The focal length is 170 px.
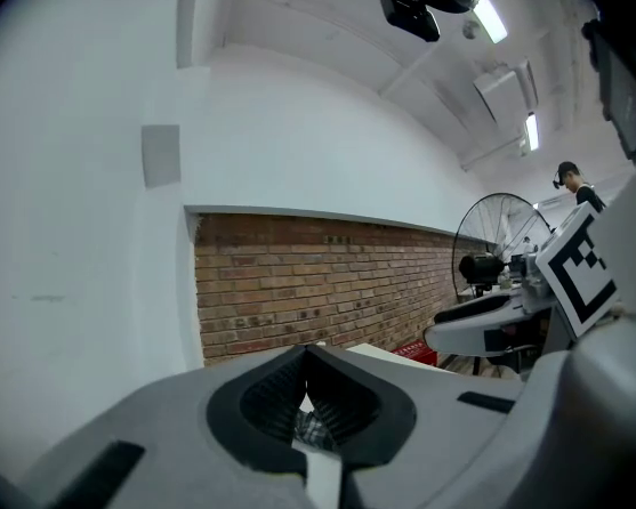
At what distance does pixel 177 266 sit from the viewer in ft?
1.646

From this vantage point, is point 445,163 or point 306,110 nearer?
point 306,110

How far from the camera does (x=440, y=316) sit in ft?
0.623

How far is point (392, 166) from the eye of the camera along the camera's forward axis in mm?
1292

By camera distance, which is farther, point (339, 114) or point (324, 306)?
point (339, 114)

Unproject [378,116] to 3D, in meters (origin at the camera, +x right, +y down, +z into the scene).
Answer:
(0.621, -1.378, 1.436)

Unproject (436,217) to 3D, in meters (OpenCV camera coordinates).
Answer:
(1.173, -0.373, 1.519)

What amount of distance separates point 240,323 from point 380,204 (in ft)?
3.574

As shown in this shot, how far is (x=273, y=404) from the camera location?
67 millimetres

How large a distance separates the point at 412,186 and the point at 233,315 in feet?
5.457

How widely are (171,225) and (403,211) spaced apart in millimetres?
1398

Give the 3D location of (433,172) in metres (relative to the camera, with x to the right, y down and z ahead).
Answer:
(1.368, -0.970, 1.749)

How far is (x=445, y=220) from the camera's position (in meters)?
1.630

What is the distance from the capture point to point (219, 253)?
742 mm

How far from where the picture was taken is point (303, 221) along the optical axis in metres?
0.982

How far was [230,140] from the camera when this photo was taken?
69.8 cm

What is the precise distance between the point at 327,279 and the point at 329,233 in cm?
28.1

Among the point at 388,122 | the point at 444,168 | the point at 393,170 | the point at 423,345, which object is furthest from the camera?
the point at 444,168

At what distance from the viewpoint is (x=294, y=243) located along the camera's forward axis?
0.929m

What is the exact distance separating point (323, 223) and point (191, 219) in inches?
28.43

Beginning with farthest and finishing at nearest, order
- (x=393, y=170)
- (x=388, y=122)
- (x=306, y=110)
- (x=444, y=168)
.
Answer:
(x=444, y=168), (x=388, y=122), (x=393, y=170), (x=306, y=110)

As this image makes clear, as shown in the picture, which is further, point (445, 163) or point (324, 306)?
point (445, 163)

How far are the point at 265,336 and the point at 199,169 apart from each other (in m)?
0.834
